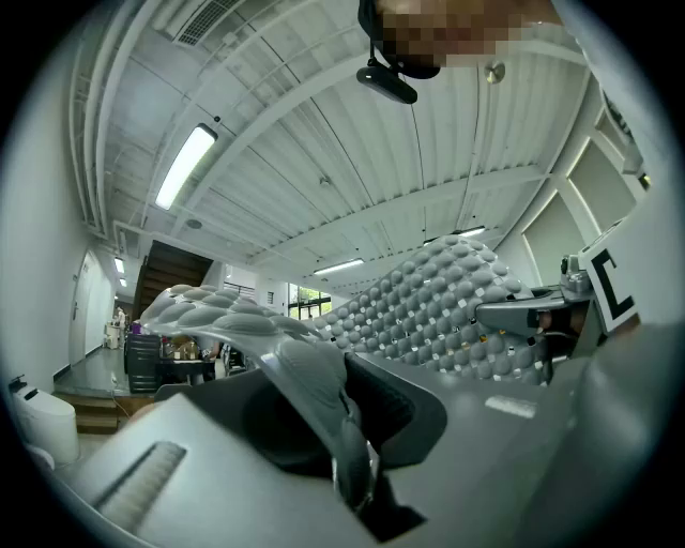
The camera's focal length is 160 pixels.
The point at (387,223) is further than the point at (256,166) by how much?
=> By about 1.20 m.
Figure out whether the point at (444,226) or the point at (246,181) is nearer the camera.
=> That would be the point at (246,181).
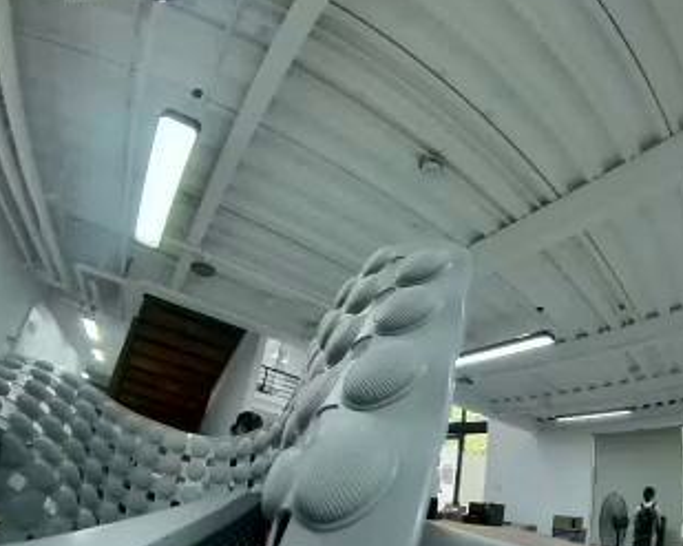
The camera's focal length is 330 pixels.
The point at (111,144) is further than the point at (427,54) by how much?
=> By about 0.36 m.
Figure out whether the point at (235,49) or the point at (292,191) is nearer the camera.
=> That would be the point at (235,49).
